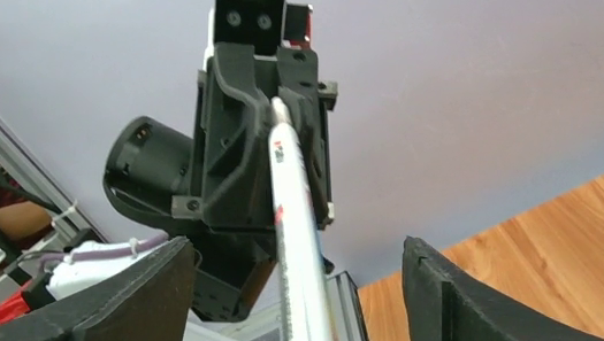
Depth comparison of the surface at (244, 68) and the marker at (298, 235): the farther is the surface at (244, 68).
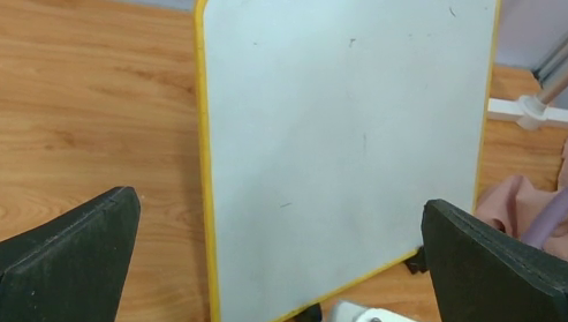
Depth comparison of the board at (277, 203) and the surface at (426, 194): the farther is the surface at (426, 194).
